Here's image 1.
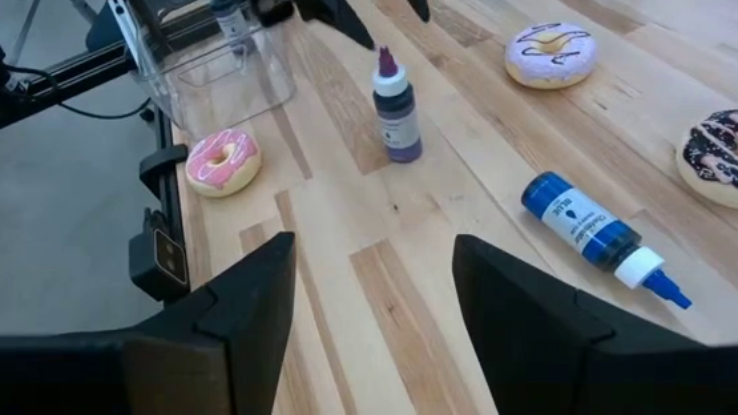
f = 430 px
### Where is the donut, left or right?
Right

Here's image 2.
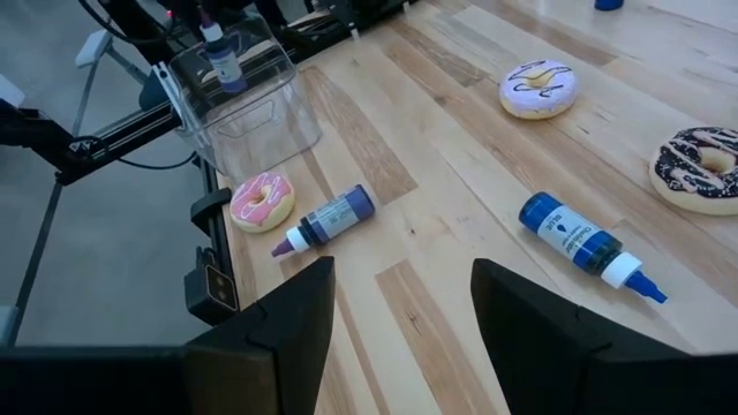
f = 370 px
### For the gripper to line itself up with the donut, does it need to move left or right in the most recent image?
Right

